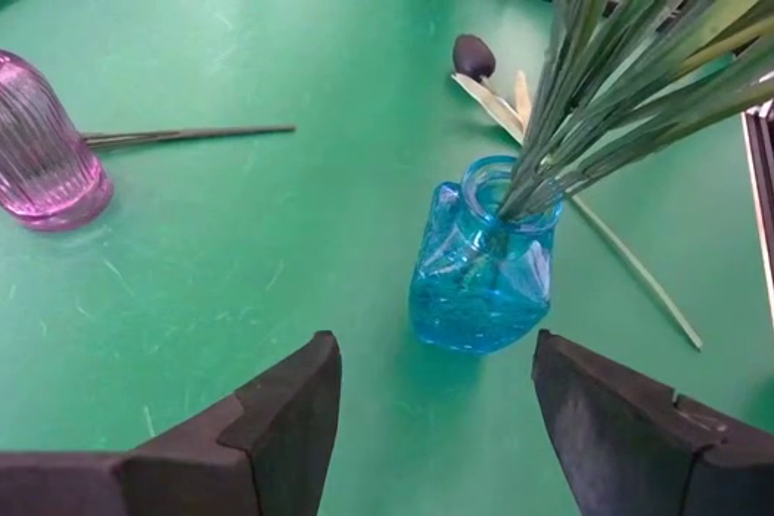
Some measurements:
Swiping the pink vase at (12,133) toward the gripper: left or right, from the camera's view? right
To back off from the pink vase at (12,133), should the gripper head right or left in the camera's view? right
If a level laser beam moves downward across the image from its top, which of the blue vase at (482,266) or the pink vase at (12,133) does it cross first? the pink vase
